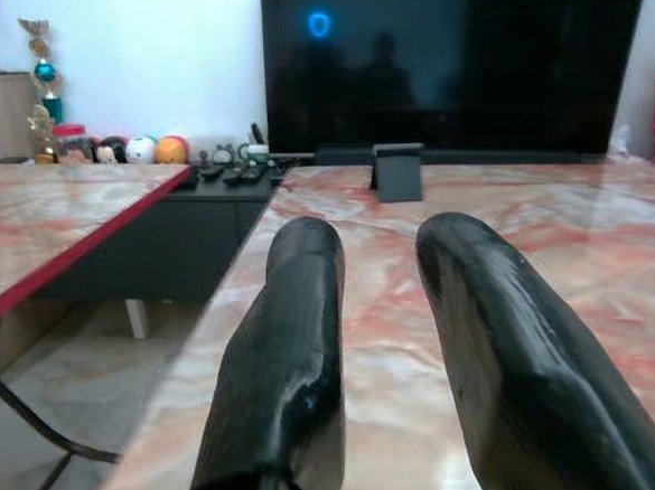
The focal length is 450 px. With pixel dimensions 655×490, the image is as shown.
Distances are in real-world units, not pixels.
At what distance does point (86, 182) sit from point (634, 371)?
83.1 centimetres

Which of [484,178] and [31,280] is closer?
[31,280]

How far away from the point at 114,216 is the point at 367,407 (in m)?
0.477

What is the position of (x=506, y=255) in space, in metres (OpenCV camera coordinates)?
(0.030, 0.002, 0.077)

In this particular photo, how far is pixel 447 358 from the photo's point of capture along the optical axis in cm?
9.0

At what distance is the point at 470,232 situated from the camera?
0.085 metres

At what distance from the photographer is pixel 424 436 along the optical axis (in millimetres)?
233

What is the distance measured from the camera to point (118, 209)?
0.624 m

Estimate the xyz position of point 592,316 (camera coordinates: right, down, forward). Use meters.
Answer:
(0.200, 0.054, 0.342)

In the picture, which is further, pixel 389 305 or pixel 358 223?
pixel 358 223

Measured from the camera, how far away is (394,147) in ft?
2.107

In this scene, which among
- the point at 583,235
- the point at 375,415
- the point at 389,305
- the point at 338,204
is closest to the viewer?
the point at 375,415

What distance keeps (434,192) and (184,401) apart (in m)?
0.500

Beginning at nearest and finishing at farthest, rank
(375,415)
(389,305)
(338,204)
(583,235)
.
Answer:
(375,415)
(389,305)
(583,235)
(338,204)

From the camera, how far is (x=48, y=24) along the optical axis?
1.448m

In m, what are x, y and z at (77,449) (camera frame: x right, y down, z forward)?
(-0.575, 0.471, 1.032)

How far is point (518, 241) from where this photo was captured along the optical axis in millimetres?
484

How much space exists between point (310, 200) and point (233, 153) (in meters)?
0.998

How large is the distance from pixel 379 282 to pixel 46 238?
392 mm

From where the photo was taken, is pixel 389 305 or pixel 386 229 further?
pixel 386 229

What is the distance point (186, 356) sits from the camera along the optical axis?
300mm

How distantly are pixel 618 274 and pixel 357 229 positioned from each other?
25.8cm

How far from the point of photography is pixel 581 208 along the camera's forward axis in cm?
58.4
